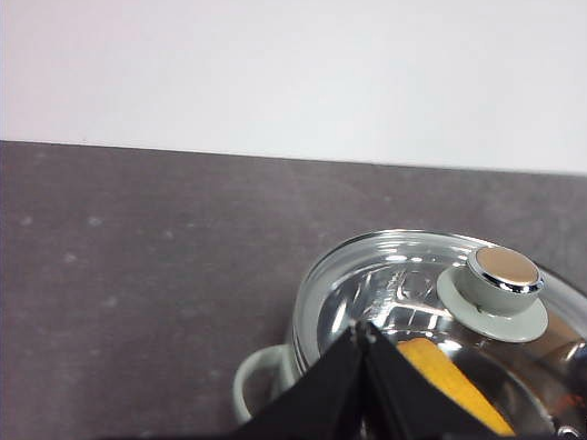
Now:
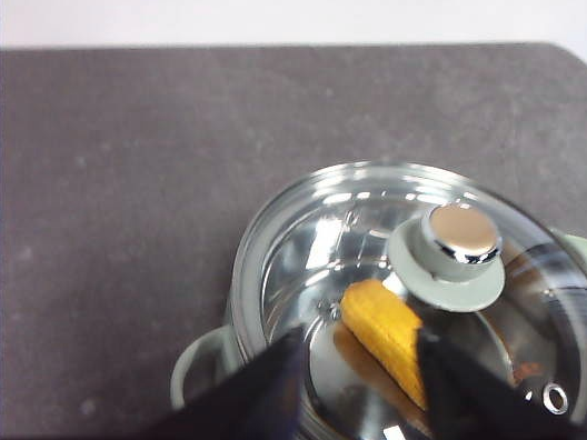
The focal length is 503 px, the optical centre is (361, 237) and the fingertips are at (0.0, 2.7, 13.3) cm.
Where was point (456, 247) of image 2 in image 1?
[500, 278]
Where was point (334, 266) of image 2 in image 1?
[386, 329]
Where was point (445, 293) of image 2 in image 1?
[491, 324]
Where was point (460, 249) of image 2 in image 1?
[504, 280]
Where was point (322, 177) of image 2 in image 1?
[377, 237]
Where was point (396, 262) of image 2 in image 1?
[444, 298]
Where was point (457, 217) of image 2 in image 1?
[501, 254]
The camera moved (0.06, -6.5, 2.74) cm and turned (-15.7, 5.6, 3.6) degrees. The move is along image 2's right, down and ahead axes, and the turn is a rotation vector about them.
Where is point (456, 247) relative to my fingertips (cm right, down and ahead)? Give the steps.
Match in image 1: (500, 278)
Lens distortion: small
With the camera's turn undone = (500, 278) rotated by (15.7, -5.6, -3.6) degrees = (448, 132)
Parallax in y = 132 - 247 = -115 px
Pixels from centre = 132 - 237 = -105 px
Depth = (focal length · move down - pixels from centre · move ahead) / parallax = (503 · (-6.5) - (-105) · 2.74) / (-115) = (-3269.5 - (-287.7)) / (-115) = -2981.8 / (-115) = 25.9 cm
Right of the camera = (x - centre x) · depth / focal length = (456 - 361) · 25.9 / 503 = 4.9 cm
Down from the camera = (y - centre y) · depth / focal length = (247 - 237) · 25.9 / 503 = 0.5 cm
From the fingertips = (right, down, depth) - fingertips = (4.9, 0.5, 25.9) - (0.0, 2.7, 13.3) = (4.9, -2.2, 12.6) cm
Between the fingers? no
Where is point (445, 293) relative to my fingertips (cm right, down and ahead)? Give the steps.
Match in image 1: (491, 324)
Lens distortion: small
With the camera's turn undone = (491, 324) rotated by (15.7, -5.6, -3.6) degrees = (439, 178)
Parallax in y = 178 - 293 = -115 px
Pixels from centre = 178 - 237 = -59 px
Depth = (focal length · move down - pixels from centre · move ahead) / parallax = (503 · (-6.5) - (-59) · 2.74) / (-115) = (-3269.5 - (-161.66)) / (-115) = -3107.84 / (-115) = 27.0 cm
Right of the camera = (x - centre x) · depth / focal length = (445 - 361) · 27.0 / 503 = 4.5 cm
Down from the camera = (y - centre y) · depth / focal length = (293 - 237) · 27.0 / 503 = 3.0 cm
From the fingertips = (right, down, depth) - fingertips = (4.5, 3.0, 27.0) - (0.0, 2.7, 13.3) = (4.5, 0.3, 13.7) cm
Between the fingers? no
